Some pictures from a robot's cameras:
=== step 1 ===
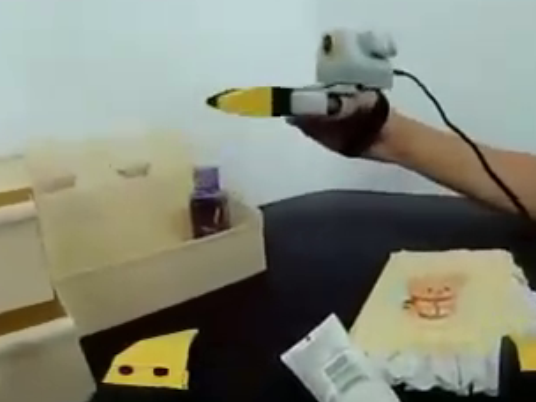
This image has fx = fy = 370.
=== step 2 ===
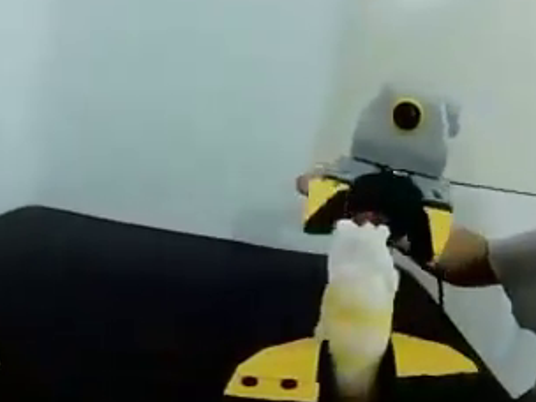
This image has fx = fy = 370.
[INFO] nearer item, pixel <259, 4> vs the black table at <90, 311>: black table at <90, 311>
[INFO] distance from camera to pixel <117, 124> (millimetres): 563
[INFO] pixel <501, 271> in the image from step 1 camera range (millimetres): 252
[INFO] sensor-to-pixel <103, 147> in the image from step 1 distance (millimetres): 458
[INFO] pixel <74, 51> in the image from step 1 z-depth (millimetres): 436
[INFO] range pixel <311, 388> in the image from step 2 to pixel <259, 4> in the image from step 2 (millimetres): 542
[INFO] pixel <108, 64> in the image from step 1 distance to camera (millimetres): 472
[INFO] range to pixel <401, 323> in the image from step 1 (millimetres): 218
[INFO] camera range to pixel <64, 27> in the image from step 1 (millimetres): 417
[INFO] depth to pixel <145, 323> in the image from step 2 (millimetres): 346
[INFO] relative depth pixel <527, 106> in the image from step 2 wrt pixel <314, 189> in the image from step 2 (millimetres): 298
